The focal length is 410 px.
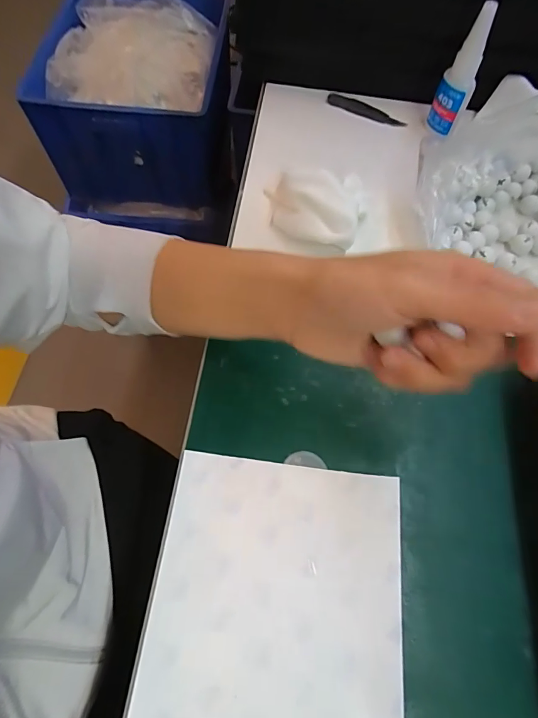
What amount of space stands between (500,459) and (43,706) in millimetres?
365

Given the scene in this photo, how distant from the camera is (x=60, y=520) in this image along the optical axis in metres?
0.34

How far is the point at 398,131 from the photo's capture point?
0.42 m

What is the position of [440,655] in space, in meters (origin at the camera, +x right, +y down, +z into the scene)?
(0.092, 0.158, 0.224)

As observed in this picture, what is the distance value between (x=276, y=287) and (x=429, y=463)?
15.8 centimetres

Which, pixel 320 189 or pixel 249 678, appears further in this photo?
pixel 320 189

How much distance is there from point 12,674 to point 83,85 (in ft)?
3.63

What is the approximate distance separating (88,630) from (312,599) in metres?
0.20

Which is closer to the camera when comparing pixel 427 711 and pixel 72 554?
pixel 427 711

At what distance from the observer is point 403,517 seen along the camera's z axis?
25.5 cm

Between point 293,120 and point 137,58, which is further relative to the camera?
point 137,58

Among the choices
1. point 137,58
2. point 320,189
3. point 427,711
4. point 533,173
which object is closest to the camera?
point 427,711

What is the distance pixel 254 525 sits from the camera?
24.9cm

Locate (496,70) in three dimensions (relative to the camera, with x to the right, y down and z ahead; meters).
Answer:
(0.230, -0.292, 0.409)

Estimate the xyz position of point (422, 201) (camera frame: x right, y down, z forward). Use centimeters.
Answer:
(12.4, -12.7, 32.8)

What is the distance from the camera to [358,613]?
0.23 metres

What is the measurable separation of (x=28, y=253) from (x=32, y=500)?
0.19 m

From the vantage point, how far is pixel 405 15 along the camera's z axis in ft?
1.25

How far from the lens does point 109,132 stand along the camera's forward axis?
88.6cm

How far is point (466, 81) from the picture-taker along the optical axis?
0.37 meters

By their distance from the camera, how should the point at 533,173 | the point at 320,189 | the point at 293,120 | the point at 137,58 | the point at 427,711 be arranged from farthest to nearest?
the point at 137,58, the point at 293,120, the point at 533,173, the point at 320,189, the point at 427,711

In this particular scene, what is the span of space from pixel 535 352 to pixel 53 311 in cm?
28.2

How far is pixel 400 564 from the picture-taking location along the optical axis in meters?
0.24
